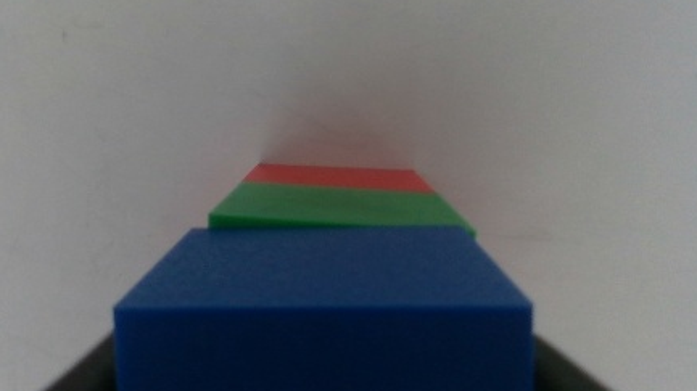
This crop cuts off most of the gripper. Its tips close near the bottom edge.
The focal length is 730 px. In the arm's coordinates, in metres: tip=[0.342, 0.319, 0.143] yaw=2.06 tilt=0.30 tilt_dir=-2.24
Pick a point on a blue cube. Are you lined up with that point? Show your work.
Blue cube: at (319, 367)
Where the gripper would land: (321, 382)
Error right in the picture: about 0.001 m
Error up in the picture: about 0.008 m
Picture right, in the arm's axes = (cos(yaw), sin(yaw)) = (cos(2.06), sin(2.06)) = (-0.470, 0.883)
Picture up, in the arm's axes = (-sin(yaw), cos(yaw)) = (-0.883, -0.470)
Move = error right * picture right + error up * picture up = 0.001 * (-0.470, 0.883) + 0.008 * (-0.883, -0.470) = (-0.008, -0.003) m
New position = tip + move = (0.342, 0.319) + (-0.008, -0.003) = (0.334, 0.316) m
Length of the move = sqrt((-0.008)^2 + (-0.003)^2) = 0.009 m
Lined up (within 0.02 m)? 0.009 < 0.02, so yes
